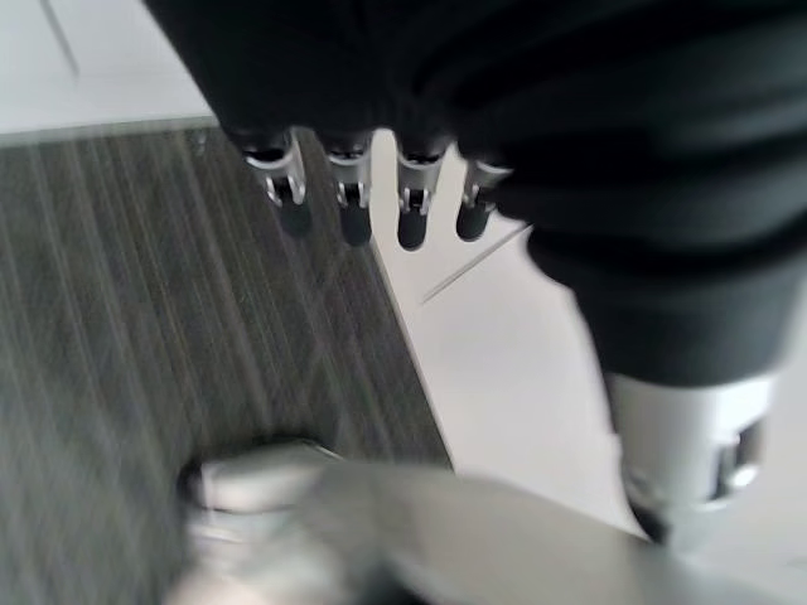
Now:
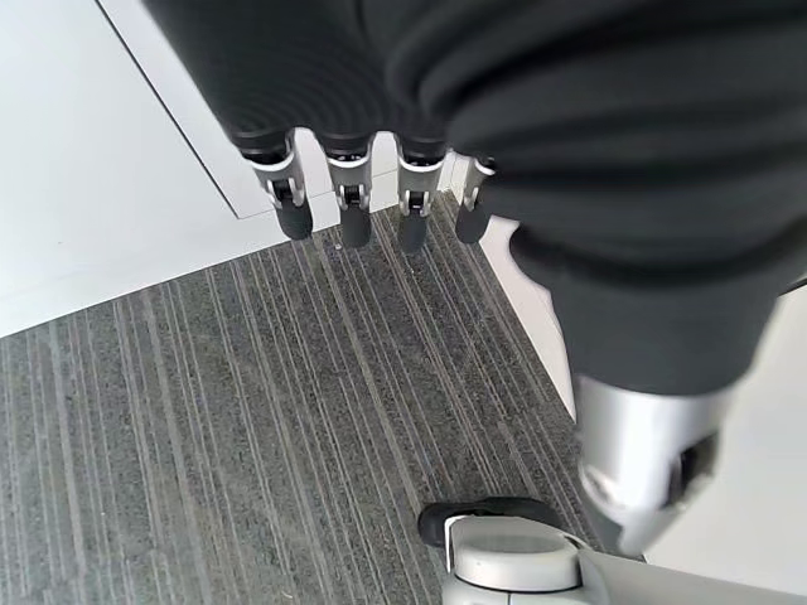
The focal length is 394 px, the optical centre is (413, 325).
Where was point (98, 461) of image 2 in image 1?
out of view
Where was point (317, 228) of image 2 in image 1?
[180, 115]
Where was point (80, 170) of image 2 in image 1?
out of view
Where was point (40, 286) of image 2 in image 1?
out of view
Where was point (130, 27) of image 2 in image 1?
out of view
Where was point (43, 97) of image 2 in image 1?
out of view
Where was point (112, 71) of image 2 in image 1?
out of view
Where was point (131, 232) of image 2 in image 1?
out of view
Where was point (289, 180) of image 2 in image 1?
on the gripper
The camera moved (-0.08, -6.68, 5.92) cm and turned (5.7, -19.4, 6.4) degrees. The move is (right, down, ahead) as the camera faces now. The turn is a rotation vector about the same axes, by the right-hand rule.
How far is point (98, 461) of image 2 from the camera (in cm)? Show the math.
Same point in image 1: out of view, so can't triangulate
Depth by eye ≈ 60.6 cm
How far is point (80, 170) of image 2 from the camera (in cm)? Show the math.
Same point in image 1: out of view, so can't triangulate
Depth by eye ≈ 42.9 cm
